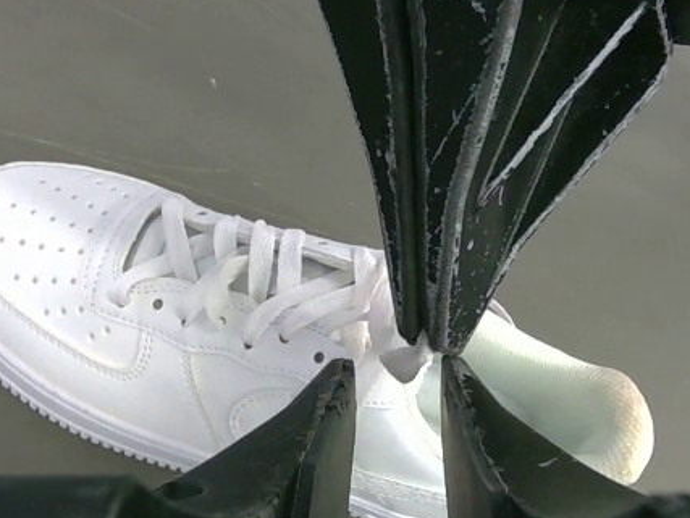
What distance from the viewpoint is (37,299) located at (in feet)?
0.79

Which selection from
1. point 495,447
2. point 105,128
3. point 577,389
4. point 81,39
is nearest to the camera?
point 495,447

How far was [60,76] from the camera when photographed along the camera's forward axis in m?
0.35

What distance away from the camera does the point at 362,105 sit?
4.62 inches

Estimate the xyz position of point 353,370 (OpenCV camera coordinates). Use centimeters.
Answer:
(0.2, 2.4, 13.8)

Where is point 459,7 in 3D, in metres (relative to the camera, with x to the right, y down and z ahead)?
(0.017, -0.037, 0.094)

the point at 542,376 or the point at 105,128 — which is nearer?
the point at 542,376

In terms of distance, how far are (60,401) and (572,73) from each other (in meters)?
0.22

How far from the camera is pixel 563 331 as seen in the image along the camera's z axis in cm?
35.9

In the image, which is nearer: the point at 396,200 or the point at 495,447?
the point at 495,447

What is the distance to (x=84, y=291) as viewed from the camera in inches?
9.34

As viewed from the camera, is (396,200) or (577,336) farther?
(577,336)

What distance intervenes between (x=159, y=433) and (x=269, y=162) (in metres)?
0.17

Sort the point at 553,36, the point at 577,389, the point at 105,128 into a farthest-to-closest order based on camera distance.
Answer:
the point at 105,128
the point at 577,389
the point at 553,36

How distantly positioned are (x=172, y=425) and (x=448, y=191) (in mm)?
171

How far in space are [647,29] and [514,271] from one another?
0.26 m

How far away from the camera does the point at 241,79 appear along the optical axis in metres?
0.38

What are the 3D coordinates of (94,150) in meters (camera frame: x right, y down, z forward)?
(-0.127, -0.055, 0.333)

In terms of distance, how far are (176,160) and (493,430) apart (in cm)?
28.4

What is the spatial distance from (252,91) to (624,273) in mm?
257

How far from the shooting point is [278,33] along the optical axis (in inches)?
15.99

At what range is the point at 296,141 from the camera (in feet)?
1.22

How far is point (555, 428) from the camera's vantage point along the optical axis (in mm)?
249
